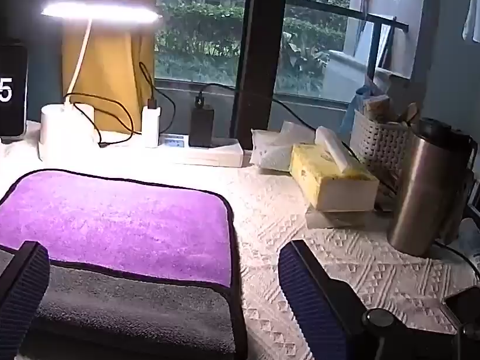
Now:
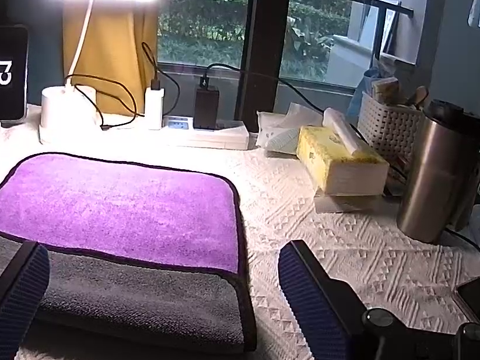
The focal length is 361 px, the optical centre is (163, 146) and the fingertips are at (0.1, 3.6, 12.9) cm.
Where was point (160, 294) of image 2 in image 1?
[155, 307]
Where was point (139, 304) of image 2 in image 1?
[135, 316]
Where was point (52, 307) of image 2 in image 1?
[52, 318]
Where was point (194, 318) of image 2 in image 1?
[188, 329]
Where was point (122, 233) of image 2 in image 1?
[119, 248]
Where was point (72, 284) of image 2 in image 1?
[71, 296]
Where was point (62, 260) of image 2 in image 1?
[61, 274]
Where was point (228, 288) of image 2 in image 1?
[220, 301]
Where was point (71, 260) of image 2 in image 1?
[70, 274]
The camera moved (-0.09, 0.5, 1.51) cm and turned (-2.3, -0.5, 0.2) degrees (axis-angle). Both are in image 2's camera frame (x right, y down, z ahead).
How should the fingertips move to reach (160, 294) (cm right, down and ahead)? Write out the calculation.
Same point in image 1: (155, 307)
Lens distortion: too large to triangulate
Depth by eye ≈ 28.1 cm
Right of the camera ≈ -0.2 cm
Down from the camera ≈ 12.3 cm
From the fingertips = (right, down, depth) − fingertips = (-0.2, 12.3, 28.1) − (0.1, 3.6, 12.9) = (-0.3, 8.7, 15.2) cm
Between the fingers? no
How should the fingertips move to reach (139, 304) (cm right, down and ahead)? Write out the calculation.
Same point in image 1: (135, 316)
Lens distortion: too large to triangulate
Depth by eye ≈ 25.3 cm
Right of the camera ≈ -1.8 cm
Down from the camera ≈ 11.9 cm
From the fingertips = (right, down, depth) − fingertips = (-1.8, 11.9, 25.3) − (0.1, 3.6, 12.9) = (-1.9, 8.3, 12.4) cm
Between the fingers? no
